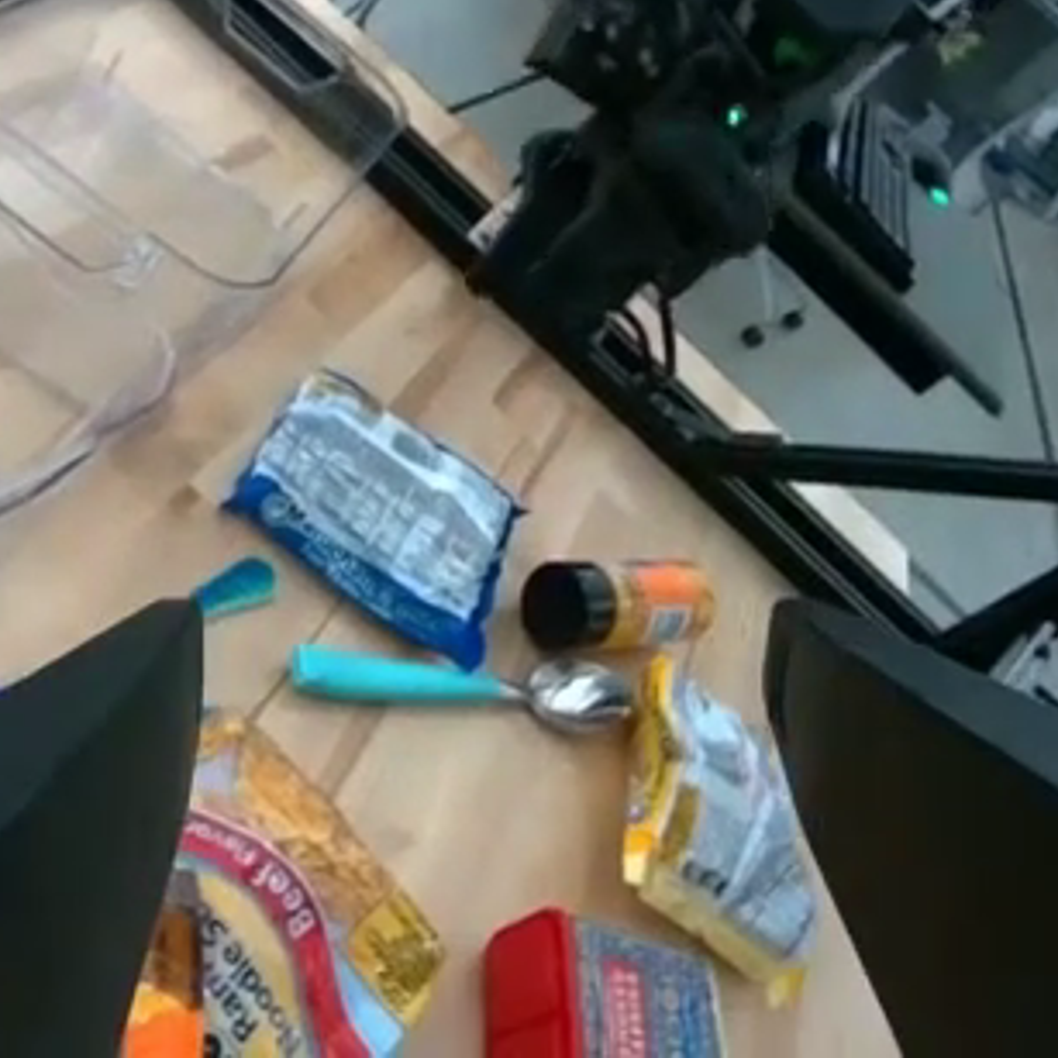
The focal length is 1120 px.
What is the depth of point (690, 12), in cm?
48.1
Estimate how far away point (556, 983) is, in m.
0.39
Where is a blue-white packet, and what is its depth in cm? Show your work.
Location: (370, 501)
Opposite edges: (268, 435), (493, 587)
Size in pixels = sqrt((493 - 268)**2 + (587 - 435)**2) = 272 px
True size ~ 12.8 cm
Depth = focal length * true size / size in pixels = 1120 * 12.8 / 272 = 52.7 cm
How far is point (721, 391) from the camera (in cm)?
88.8
